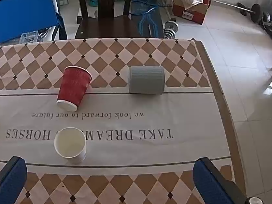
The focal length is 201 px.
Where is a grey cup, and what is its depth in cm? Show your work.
Location: (146, 80)
Edges: (128, 80), (165, 80)
Size in pixels = 165 - 128 = 37 px
Real size ~ 10.2 cm
Depth = focal length * real size / size in pixels = 201 * 10.2 / 37 = 55.4 cm
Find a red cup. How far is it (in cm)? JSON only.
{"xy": [74, 88], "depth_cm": 54.2}
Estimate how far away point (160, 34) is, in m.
1.68
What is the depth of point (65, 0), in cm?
219.0
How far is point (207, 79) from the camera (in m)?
0.64
